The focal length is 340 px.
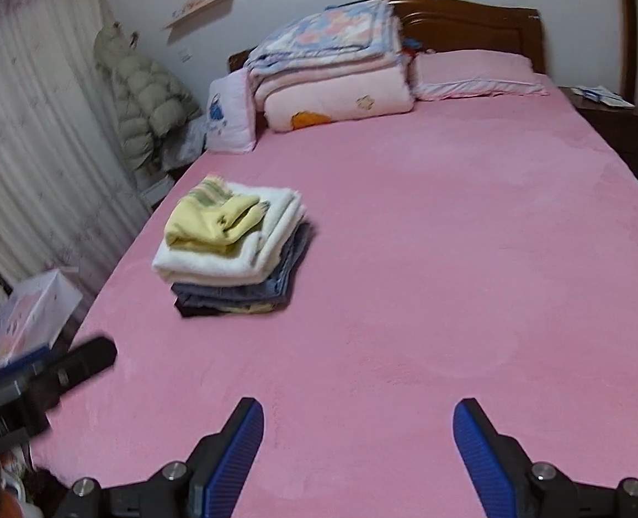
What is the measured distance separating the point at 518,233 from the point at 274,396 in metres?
0.590

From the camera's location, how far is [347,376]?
0.514m

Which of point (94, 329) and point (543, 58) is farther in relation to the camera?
point (543, 58)

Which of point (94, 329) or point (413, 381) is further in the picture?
point (94, 329)

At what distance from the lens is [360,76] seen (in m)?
1.234

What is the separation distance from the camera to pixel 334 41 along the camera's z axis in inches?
46.47

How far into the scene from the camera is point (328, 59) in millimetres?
1205

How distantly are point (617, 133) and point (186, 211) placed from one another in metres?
1.927

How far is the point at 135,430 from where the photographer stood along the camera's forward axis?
56.7 centimetres

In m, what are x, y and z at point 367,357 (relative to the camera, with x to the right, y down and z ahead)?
(0.078, 0.160, 0.529)

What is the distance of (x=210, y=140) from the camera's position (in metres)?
1.566

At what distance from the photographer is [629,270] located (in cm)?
46.7

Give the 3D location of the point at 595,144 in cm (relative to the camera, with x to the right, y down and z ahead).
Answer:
(90.3, -44.5, 81.7)

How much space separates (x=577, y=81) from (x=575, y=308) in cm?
178.7

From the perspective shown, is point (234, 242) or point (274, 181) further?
point (274, 181)

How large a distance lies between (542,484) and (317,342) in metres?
0.542

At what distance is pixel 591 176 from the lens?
2.309 feet

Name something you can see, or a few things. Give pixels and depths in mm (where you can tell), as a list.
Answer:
- white box (32, 314)
- pink bed (467, 265): 612 mm
